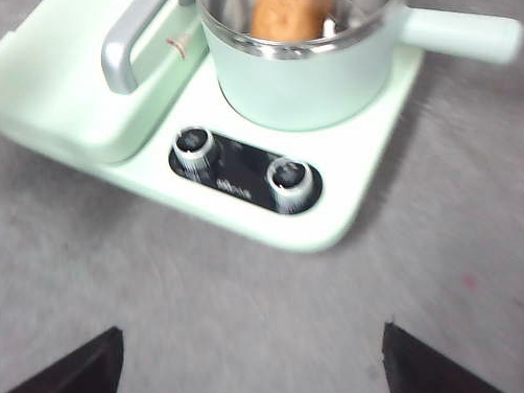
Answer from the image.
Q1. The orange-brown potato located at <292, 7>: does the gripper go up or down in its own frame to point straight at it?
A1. up

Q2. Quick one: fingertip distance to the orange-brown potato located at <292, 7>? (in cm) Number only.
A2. 30

